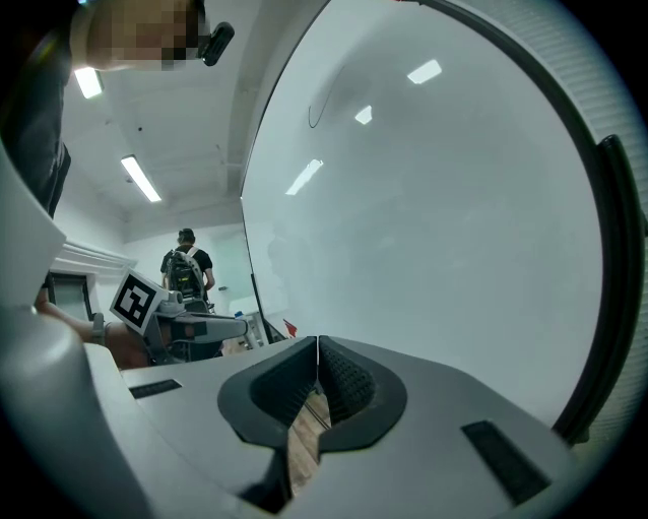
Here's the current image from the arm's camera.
What's the camera depth reading for pixel (x=281, y=330)? Tell me briefly.
Depth: 25.2 in.
Check whether the distance from the camera to pixel (x=407, y=341) exceeds 3.2 in.
yes
How far are pixel (x=367, y=274) and pixel (x=405, y=253) from each other? Tell me briefly.
Estimated: 2.5 in.
For this image, determine the depth of pixel (x=225, y=277). Tell me briefly.
That's 118.3 in.
which of pixel (x=389, y=221) and pixel (x=367, y=274) does the camera see from farther away
Tell me briefly.
Pixel (x=367, y=274), by depth.
What distance is pixel (x=379, y=172) from the camera at? Tell me briefly.
The camera is 6.2 in from pixel (x=379, y=172).
